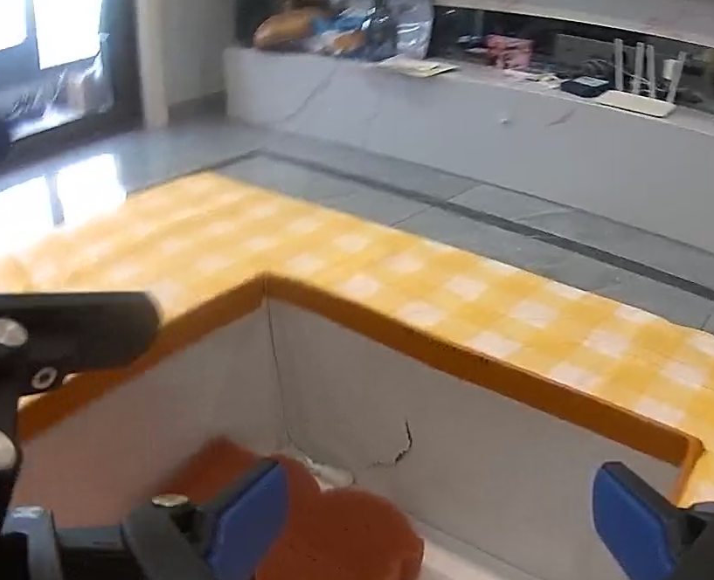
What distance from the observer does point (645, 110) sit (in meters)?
1.527

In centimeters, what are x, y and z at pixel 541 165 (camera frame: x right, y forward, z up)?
(50.4, 174.6, 34.9)

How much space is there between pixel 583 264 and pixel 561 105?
1.563 feet

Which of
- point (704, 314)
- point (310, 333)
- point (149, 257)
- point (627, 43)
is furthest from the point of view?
point (627, 43)

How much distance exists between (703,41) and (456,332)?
1536 mm

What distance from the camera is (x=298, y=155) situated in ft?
7.051

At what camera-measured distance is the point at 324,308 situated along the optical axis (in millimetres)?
295

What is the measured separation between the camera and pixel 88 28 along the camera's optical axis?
2.529 metres

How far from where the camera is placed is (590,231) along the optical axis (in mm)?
1597

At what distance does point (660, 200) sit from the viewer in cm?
153.9

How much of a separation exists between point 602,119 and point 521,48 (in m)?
0.493

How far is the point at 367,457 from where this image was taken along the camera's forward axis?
12.32 inches

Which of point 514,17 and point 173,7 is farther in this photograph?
point 173,7

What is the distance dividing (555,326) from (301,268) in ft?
0.711

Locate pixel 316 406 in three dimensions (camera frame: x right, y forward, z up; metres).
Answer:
(-0.021, 0.323, -0.058)

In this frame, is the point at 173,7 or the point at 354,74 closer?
the point at 354,74

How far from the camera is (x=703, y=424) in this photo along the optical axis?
362 millimetres
